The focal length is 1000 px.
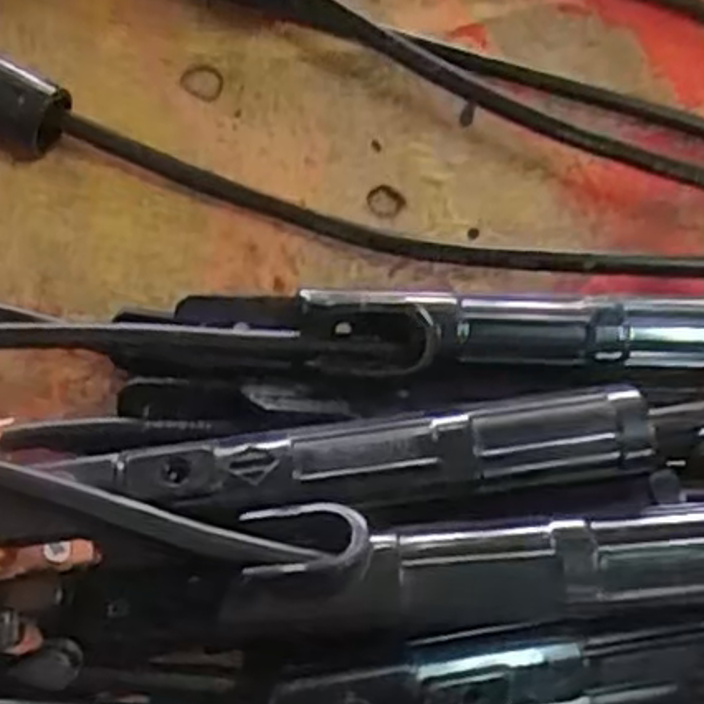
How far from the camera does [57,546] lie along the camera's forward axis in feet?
0.94

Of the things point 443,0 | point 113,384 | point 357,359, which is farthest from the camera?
point 443,0

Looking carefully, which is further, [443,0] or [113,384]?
[443,0]

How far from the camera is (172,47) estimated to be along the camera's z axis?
0.43 metres

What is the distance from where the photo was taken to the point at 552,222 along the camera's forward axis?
0.42 meters

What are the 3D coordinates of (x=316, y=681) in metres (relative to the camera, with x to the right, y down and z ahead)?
(-0.011, 0.091, 0.276)

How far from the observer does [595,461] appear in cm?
30.2

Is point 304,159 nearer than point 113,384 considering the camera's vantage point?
No

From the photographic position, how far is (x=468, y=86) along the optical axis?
0.41 meters

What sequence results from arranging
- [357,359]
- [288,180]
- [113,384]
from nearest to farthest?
1. [357,359]
2. [113,384]
3. [288,180]

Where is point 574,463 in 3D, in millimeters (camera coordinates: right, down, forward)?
(63, 32, 301)

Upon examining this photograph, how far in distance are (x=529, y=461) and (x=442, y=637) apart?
0.184 feet

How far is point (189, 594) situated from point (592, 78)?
0.949 feet

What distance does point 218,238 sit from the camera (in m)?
0.40

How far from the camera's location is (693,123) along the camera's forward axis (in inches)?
17.58

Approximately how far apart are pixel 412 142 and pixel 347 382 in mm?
148

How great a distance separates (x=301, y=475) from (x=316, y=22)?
0.23 m

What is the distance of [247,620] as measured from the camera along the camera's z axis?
0.908 feet

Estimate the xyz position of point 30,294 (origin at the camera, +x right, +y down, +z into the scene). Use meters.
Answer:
(-0.127, -0.023, 0.381)

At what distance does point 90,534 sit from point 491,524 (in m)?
0.11

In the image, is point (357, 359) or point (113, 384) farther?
point (113, 384)

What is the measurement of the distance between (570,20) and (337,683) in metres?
0.32

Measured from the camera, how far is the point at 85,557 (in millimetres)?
290
